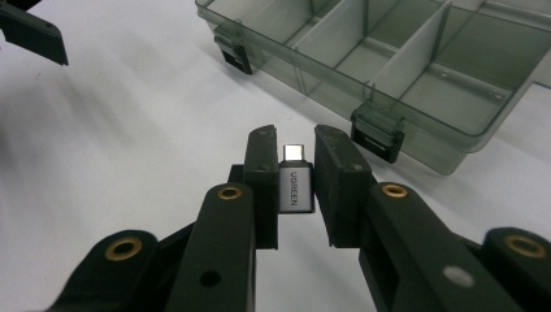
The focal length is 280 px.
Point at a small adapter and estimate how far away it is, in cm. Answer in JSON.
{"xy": [295, 168], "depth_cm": 9.1}
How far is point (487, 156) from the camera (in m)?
0.140
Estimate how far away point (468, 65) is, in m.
0.157
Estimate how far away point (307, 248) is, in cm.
14.1
